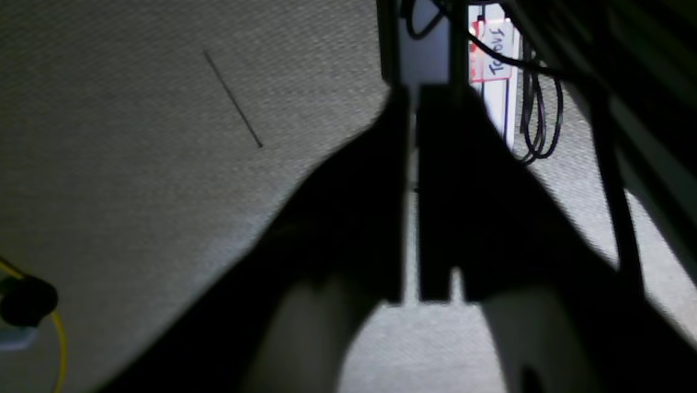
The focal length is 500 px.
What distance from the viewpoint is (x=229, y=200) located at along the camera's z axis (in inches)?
32.69

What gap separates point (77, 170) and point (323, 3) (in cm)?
46.0

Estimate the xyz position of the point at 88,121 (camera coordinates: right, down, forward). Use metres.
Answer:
(-0.352, -0.105, 0.758)

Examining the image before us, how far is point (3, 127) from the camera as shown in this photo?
77.8cm

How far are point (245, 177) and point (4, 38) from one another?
336 mm

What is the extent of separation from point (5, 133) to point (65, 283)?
315mm

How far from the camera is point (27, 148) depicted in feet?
2.62

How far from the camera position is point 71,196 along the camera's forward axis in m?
0.85

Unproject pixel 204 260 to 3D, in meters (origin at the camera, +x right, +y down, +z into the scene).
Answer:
(-0.240, 0.109, 0.925)

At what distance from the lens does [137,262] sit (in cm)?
94.0

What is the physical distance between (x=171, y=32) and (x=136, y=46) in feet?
0.17

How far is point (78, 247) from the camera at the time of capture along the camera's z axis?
36.32 inches

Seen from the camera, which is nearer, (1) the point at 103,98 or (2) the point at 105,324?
(1) the point at 103,98

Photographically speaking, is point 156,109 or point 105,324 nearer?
point 156,109

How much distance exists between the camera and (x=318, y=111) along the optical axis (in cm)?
71.4

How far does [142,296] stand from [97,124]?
370 mm

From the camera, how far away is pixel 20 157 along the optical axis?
81.0 cm

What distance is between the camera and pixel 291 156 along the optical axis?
767 millimetres

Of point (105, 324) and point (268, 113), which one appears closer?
point (268, 113)

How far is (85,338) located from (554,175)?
37.36 inches

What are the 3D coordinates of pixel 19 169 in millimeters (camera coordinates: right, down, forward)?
(-475, -42, 825)
